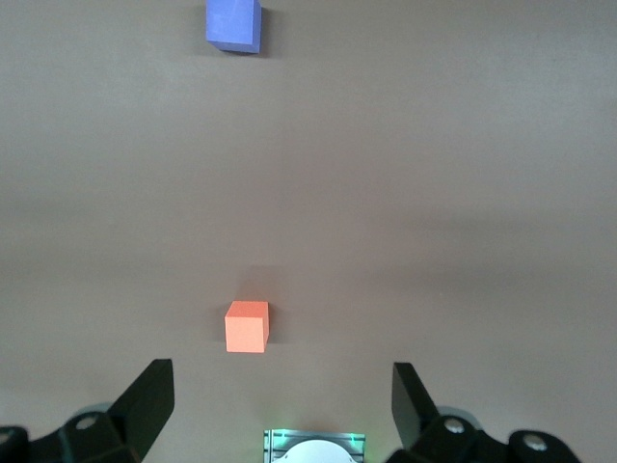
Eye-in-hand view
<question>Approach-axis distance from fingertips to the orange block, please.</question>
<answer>Looking down the gripper's axis, the fingertips are behind the orange block by 409 mm.</answer>
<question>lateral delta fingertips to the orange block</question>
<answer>For the fingers to line up with the orange block, the hand should shift 85 mm to the left.</answer>
